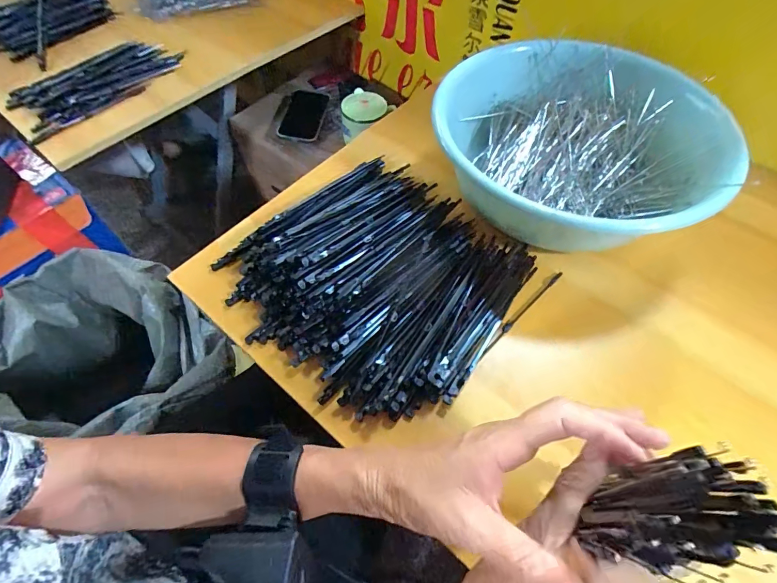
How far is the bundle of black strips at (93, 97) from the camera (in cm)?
61.0
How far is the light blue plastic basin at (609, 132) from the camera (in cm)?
43.5
